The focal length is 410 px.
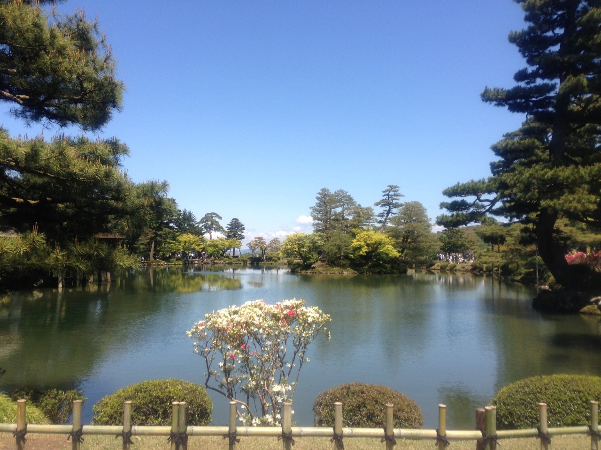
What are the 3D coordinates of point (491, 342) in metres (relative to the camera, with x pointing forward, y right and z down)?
(10.22, 4.75, 2.93)

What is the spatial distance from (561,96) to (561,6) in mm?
3116

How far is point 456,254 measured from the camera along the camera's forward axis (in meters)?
53.2

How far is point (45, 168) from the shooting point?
4.02 meters

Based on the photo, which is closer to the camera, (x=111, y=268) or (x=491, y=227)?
(x=111, y=268)

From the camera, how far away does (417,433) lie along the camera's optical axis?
10.3 ft

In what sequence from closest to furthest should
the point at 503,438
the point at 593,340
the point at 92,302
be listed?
the point at 503,438 < the point at 593,340 < the point at 92,302

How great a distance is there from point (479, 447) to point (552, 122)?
13.1 metres

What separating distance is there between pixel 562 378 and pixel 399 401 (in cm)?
175

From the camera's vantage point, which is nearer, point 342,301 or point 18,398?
point 18,398

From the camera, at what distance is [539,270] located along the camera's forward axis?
24.5 metres

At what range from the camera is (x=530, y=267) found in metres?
26.3

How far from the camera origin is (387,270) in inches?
1458

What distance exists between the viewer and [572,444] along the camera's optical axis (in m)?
3.46

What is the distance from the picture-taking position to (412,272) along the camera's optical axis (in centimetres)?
4034

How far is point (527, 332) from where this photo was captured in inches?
439

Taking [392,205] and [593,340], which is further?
[392,205]

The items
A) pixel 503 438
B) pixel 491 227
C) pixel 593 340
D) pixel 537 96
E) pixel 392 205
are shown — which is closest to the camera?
pixel 503 438

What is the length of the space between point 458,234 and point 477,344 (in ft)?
134

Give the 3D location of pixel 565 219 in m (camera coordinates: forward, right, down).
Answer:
(19.38, 12.50, -0.28)

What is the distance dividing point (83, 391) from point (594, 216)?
1313 cm

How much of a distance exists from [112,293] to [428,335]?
560 inches

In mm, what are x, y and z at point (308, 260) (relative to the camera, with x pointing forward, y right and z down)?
(40375, 761, 3484)
